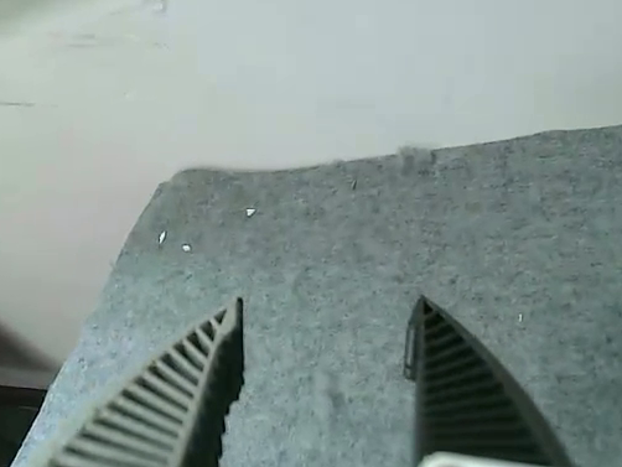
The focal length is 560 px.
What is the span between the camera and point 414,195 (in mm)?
429

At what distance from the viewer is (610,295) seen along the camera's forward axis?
319mm

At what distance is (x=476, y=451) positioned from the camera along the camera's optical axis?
83 millimetres

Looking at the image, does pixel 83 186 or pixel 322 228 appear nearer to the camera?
pixel 322 228

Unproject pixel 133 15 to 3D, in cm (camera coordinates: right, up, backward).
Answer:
(-15.5, 19.0, -47.9)

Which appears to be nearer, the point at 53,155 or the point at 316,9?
the point at 316,9

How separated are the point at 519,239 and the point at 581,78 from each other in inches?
5.43

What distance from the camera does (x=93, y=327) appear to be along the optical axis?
500 millimetres

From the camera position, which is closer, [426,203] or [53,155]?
[426,203]

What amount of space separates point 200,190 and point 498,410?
488mm

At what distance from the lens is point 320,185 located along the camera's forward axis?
1.599 ft

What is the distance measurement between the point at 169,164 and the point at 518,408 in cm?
55.1

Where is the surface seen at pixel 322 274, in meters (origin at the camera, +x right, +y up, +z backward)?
(0.009, -0.032, -0.433)

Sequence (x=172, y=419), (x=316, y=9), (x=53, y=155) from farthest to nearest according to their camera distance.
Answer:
1. (x=53, y=155)
2. (x=316, y=9)
3. (x=172, y=419)

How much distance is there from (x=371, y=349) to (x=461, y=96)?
213 millimetres

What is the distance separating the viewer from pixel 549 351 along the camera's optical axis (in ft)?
1.042

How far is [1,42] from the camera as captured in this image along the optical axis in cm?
52.1

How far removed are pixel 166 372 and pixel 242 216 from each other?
41.5cm

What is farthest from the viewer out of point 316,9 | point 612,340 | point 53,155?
point 53,155

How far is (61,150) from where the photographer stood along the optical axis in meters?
0.639

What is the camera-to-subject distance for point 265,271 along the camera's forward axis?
0.462 metres

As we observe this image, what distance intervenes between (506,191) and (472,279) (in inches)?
2.80

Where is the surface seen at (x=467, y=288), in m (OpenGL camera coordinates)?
(0.101, -0.035, -0.364)
